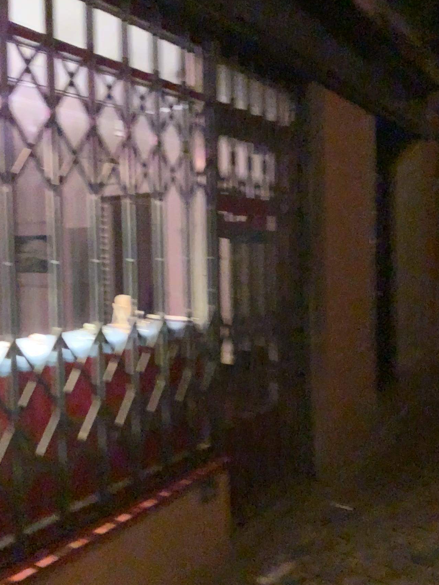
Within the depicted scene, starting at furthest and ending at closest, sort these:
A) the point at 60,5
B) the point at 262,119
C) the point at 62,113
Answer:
the point at 262,119, the point at 60,5, the point at 62,113

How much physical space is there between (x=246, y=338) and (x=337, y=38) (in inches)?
73.6

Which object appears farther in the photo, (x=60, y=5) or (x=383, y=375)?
(x=383, y=375)

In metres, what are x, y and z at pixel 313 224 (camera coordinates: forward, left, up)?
(3.08, -0.53, 0.38)

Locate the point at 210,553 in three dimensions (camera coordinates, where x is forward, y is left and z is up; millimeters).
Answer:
(2300, 37, -1066)

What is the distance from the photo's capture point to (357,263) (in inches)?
147

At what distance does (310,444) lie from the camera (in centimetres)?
314

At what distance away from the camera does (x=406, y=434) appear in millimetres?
3569

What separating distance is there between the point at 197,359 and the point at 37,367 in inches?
31.3

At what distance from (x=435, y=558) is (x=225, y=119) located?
207 centimetres

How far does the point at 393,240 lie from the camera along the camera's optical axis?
4.52 metres

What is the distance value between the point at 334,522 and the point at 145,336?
4.31 feet

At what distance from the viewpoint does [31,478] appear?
5.52 feet

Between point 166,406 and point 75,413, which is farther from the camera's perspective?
point 166,406

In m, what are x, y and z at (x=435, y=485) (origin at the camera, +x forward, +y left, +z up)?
(2.91, -1.13, -1.01)

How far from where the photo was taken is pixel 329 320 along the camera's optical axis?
327 cm

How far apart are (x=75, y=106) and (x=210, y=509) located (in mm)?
1632

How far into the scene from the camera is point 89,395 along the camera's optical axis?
183cm

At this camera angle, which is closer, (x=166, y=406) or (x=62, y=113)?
(x=62, y=113)

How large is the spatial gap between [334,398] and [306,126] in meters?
1.62

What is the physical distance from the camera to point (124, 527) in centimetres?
185

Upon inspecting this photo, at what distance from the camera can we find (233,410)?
8.96ft

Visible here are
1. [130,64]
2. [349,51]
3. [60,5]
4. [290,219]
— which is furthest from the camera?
[349,51]
